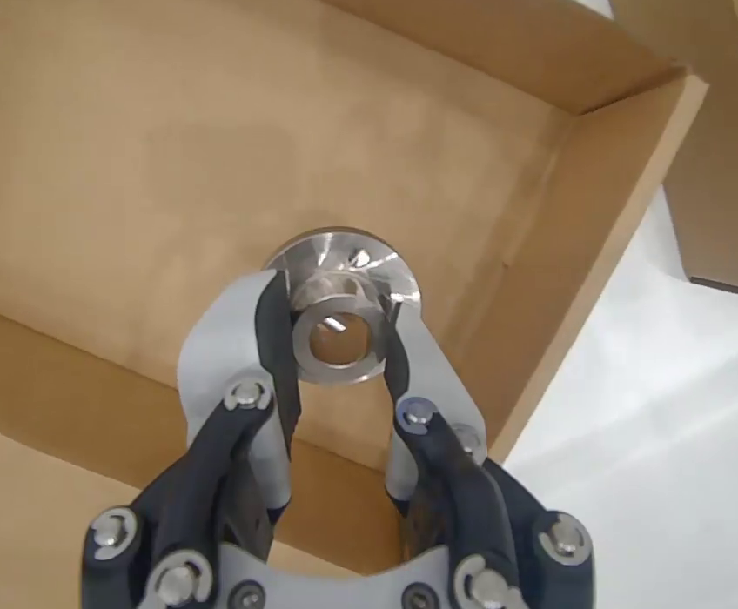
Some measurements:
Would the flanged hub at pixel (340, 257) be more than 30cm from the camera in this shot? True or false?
false

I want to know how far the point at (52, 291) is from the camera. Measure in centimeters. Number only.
20.1

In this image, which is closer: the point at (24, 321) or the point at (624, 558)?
point at (24, 321)

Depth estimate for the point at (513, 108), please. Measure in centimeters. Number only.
20.2

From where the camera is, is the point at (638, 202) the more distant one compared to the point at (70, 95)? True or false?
false

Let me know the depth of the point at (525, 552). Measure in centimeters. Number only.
7.5

